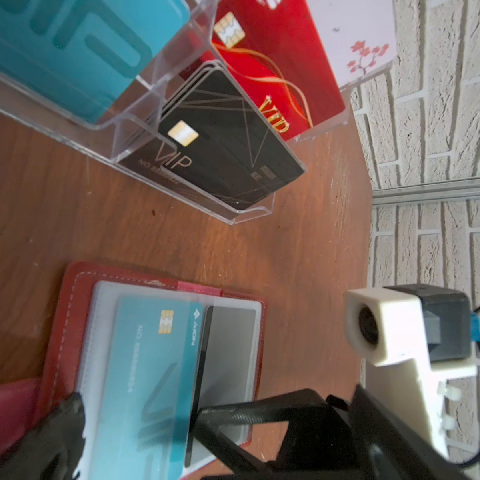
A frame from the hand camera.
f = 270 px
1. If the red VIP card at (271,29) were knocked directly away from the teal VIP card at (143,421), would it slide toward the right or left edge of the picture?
right
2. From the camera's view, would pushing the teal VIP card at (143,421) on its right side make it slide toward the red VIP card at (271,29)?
no
